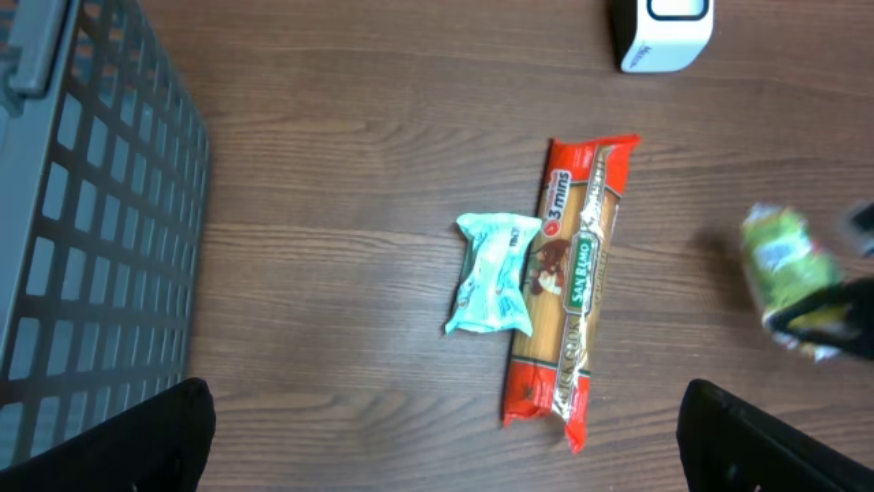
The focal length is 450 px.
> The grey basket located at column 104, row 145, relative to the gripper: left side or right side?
left
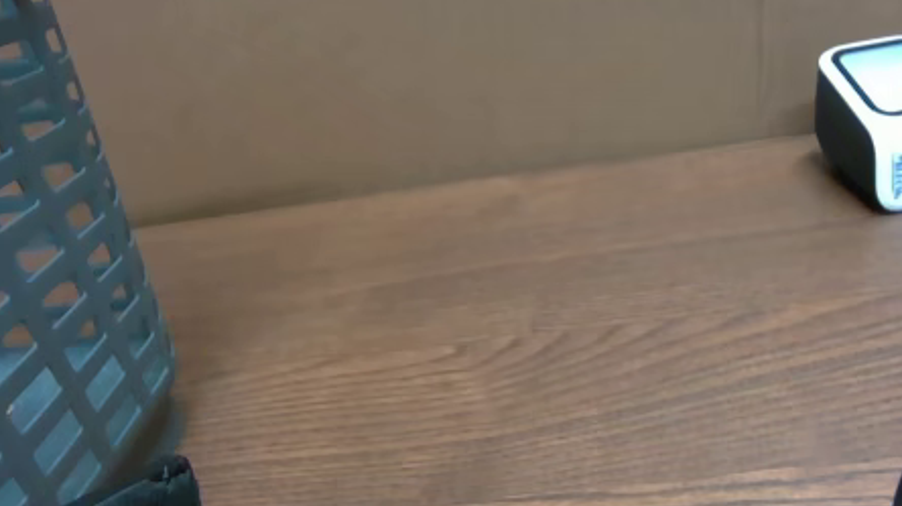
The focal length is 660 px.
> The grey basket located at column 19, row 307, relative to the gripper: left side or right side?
left
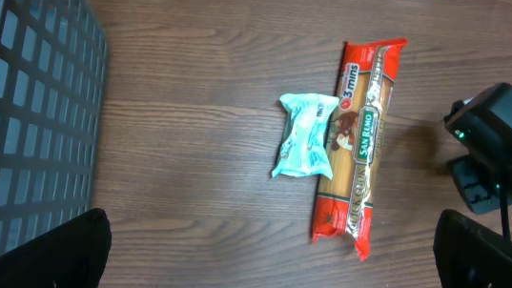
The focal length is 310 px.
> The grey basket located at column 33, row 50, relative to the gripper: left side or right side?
left
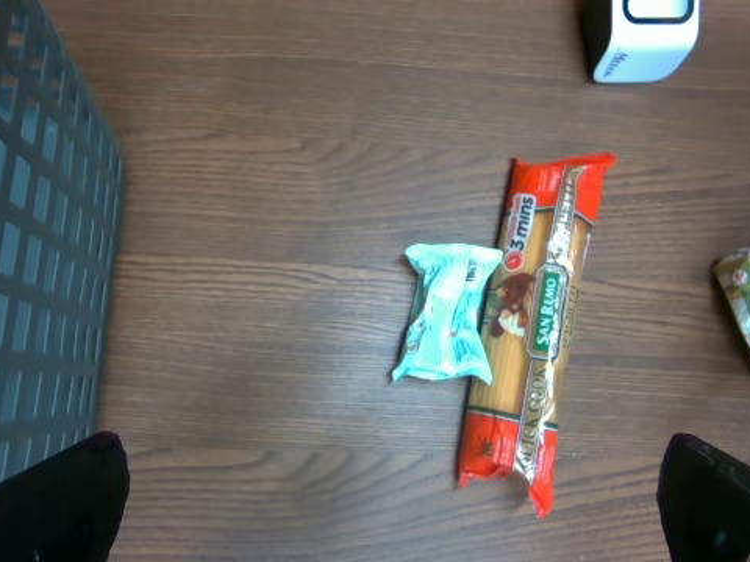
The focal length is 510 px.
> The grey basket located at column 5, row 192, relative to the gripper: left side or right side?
left
